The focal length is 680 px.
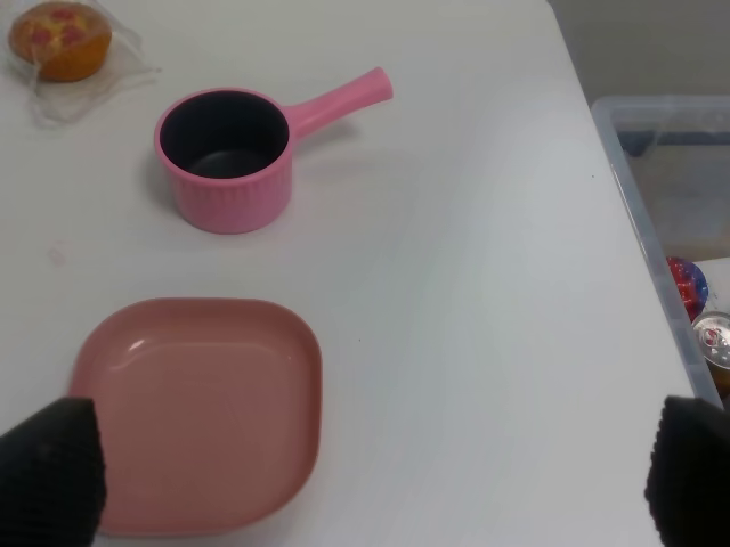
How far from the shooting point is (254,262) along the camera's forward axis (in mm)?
454

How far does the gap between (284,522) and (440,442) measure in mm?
95

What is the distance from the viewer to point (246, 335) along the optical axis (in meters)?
0.42

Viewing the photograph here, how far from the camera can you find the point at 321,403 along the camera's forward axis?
391 millimetres

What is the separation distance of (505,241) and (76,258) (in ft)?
0.94

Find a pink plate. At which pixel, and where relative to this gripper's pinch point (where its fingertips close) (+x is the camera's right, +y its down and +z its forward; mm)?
(207, 400), offset (-93, 39, 274)

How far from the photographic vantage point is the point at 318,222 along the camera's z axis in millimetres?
479

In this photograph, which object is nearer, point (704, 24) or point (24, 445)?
point (24, 445)

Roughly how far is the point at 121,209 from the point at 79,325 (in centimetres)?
9.4

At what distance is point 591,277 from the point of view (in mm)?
461

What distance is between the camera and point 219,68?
567 millimetres

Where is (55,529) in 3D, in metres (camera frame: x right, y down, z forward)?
(-0.046, 0.037, 0.103)

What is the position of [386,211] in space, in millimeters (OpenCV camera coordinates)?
(17, -48, 489)

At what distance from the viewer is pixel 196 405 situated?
392mm

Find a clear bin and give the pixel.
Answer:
(673, 206)

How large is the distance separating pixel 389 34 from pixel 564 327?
320 mm

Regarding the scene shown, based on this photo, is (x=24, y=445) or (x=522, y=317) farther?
(x=522, y=317)

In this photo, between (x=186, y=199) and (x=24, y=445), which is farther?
(x=186, y=199)

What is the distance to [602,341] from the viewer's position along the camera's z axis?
1.410ft
